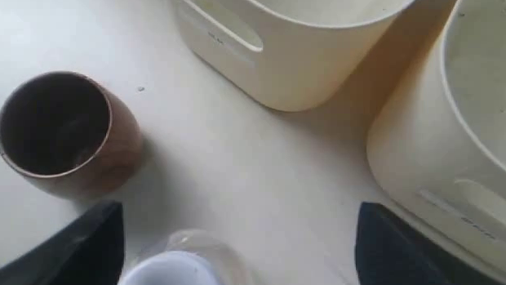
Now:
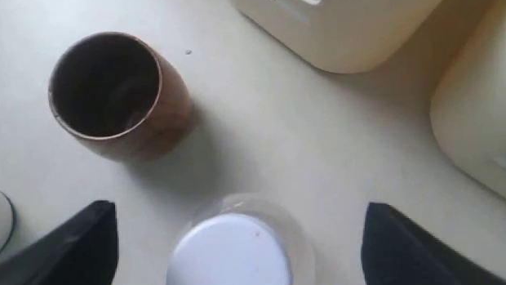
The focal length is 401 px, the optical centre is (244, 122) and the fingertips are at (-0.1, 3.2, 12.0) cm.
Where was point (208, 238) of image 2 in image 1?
[151, 274]
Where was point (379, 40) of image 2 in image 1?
[318, 83]
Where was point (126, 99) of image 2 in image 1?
[75, 136]
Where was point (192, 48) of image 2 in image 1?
[144, 85]
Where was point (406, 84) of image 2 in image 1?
[345, 122]
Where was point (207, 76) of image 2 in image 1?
[159, 112]
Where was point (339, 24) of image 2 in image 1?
[280, 69]
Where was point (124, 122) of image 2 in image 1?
[73, 159]
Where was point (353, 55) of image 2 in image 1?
[296, 96]
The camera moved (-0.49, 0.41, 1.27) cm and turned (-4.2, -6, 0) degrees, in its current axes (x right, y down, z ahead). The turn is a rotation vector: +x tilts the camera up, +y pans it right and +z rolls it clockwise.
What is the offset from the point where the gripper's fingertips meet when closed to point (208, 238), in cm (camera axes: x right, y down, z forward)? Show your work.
Match in image 1: (151, 274)
Lens distortion: small
With the camera's turn undone = (151, 274) rotated by (4.2, 6, 0) degrees = (196, 239)
Disparity in x = 196 - 208 = -12 px
Pixels from centre = 196 - 244 = -48 px
Depth = (focal length × move right - pixels from centre × move ahead) / disparity = (401 × (-0.49) - (-48) × 1.27) / (-12) = (-196.49 - (-60.96)) / (-12) = -135.53 / (-12) = 11.3 cm
Right of the camera = (x - centre x) × depth / focal length = (208 - 244) × 11.3 / 401 = -1.0 cm
Down from the camera = (y - centre y) × depth / focal length = (238 - 122) × 11.3 / 401 = 3.3 cm
From the fingertips = (right, down, depth) - fingertips = (-1.0, 3.3, 11.3) - (-0.1, 3.2, 12.0) = (-0.9, 0.1, -0.7) cm
Would closing now pinch that exact spot? yes
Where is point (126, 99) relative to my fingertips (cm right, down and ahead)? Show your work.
Match in image 1: (75, 136)
Lens distortion: small
With the camera's turn undone = (75, 136) rotated by (4.2, 6, 0) degrees = (123, 107)
Disparity in y = 107 - 99 = 8 px, too small to triangulate
Depth by eye ≈ 28.4 cm
Right of the camera = (x - centre x) × depth / focal length = (126 - 244) × 28.4 / 401 = -8.4 cm
Down from the camera = (y - centre y) × depth / focal length = (99 - 122) × 28.4 / 401 = -1.6 cm
From the fingertips = (right, down, depth) - fingertips = (-8.4, -1.6, 28.4) - (-0.1, 3.2, 12.0) = (-8.3, -4.8, 16.4) cm
Would closing now pinch that exact spot? no
